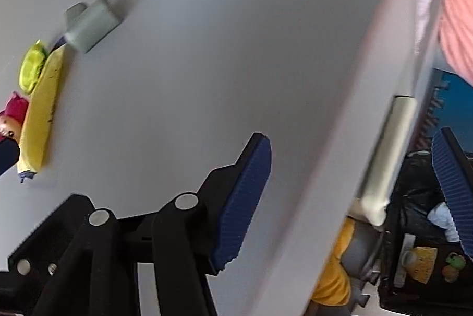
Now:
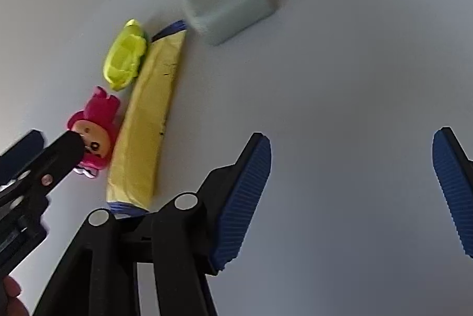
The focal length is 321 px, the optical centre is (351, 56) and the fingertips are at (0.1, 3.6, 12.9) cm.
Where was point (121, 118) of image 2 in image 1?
[31, 115]
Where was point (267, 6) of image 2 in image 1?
[113, 19]
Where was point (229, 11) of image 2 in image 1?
[85, 27]
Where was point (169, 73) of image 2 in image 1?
[54, 76]
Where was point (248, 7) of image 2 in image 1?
[98, 22]
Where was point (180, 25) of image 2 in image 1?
[63, 40]
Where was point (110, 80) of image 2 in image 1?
[23, 87]
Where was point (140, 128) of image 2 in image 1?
[33, 117]
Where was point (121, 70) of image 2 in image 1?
[29, 78]
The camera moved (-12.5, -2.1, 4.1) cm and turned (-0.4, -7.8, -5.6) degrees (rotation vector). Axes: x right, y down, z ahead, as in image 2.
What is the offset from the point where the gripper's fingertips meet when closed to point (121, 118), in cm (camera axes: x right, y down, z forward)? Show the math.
Same point in image 1: (31, 115)
Lens distortion: large, but it has little effect on this depth
Corrected for the turn = (31, 115) rotated by (0.4, 7.8, 5.6) degrees = (105, 80)
Shift in y = 80 - 118 = -38 px
Pixels from centre = 80 - 56 = 24 px
Depth = (focal length * move down - pixels from centre * move ahead) / shift = (321 * (-2.1) - 24 * 4.1) / (-38) = (-674.1 - 98.4) / (-38) = -772.5 / (-38) = 20.3 cm
Right of the camera ≈ -18.3 cm
Down from the camera ≈ 4.9 cm
From the fingertips = (right, down, depth) - fingertips = (-18.3, 4.9, 20.3) - (0.1, 3.6, 12.9) = (-18.4, 1.3, 7.4) cm
Between the fingers? no
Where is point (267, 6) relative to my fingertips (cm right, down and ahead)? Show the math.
Same point in image 1: (113, 19)
Lens distortion: too large to triangulate
Estimated depth ≈ 22.5 cm
Right of the camera ≈ -6.1 cm
Down from the camera ≈ -3.7 cm
From the fingertips = (right, down, depth) - fingertips = (-6.1, -3.7, 22.5) - (0.1, 3.6, 12.9) = (-6.2, -7.3, 9.6) cm
Between the fingers? no
